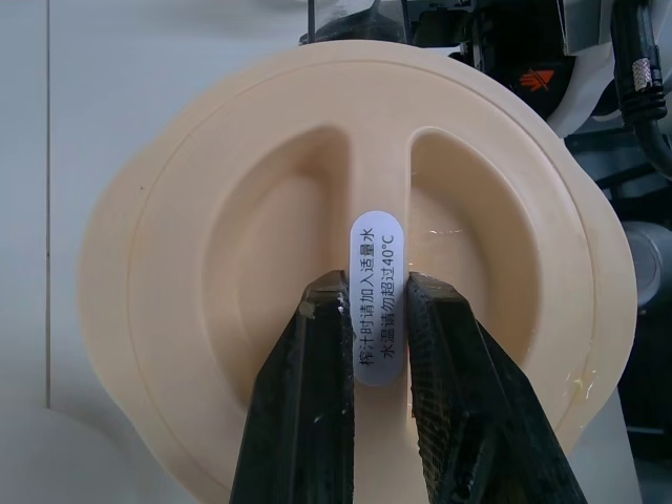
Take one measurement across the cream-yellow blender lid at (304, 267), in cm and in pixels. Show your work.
Actual span ~ 13.7 cm
Endpoints: (80, 301), (617, 220)
Apparent span = sqrt((617 - 80)**2 + (301 - 220)**2) = 543 px
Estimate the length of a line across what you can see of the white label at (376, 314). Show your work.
Actual span ~ 4.1 cm
Endpoints: (376, 211), (376, 385)
Apparent span = 385 - 211 = 174 px
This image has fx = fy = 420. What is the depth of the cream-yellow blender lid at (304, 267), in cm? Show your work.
Depth = focal length * actual span / apparent span = 420 * 13.7 / 543 = 10.6 cm
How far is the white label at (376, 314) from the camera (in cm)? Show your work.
Depth = focal length * actual span / apparent span = 420 * 4.1 / 174 = 9.9 cm
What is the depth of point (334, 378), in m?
0.063
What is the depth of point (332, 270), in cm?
10.4
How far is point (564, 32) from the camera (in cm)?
12.7
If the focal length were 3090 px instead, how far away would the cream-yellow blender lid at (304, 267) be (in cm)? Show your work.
Depth = focal length * actual span / apparent span = 3090 * 13.7 / 543 = 78.0 cm
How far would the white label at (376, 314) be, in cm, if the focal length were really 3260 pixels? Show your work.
Depth = focal length * actual span / apparent span = 3260 * 4.1 / 174 = 76.8 cm
